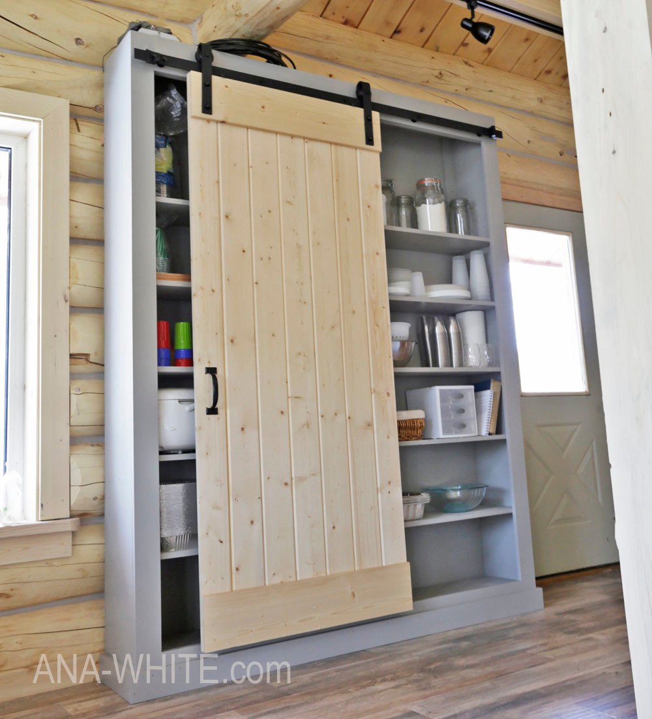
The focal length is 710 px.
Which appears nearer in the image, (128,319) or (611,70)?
(611,70)

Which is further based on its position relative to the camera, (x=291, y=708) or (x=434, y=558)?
(x=434, y=558)

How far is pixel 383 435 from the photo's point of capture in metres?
2.75

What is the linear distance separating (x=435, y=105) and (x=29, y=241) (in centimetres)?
186

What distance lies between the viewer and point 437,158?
3.58m

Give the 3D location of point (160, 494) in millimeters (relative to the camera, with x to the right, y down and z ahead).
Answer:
(-559, 454, 2383)

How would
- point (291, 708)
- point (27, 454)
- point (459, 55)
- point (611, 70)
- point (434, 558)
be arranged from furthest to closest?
point (459, 55) → point (434, 558) → point (27, 454) → point (291, 708) → point (611, 70)

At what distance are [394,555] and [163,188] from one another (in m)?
1.63

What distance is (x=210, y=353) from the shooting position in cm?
243

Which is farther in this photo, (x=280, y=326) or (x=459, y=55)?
(x=459, y=55)

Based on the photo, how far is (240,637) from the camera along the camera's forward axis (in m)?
2.34

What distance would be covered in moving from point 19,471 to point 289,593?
3.48ft

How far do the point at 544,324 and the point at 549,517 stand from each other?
1.05 metres

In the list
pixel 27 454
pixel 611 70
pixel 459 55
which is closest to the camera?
pixel 611 70

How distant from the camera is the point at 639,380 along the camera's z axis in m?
1.05

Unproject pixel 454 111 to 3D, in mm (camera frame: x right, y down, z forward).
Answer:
(597, -1155, 3299)

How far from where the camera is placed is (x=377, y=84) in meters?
3.56

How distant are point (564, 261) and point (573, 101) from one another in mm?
3115

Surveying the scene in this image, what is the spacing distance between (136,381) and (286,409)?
54 centimetres

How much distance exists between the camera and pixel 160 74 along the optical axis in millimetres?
2586

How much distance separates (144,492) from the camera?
2320 millimetres

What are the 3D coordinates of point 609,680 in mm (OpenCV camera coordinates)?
(869, 984, 2172)

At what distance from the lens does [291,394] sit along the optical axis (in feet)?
8.43
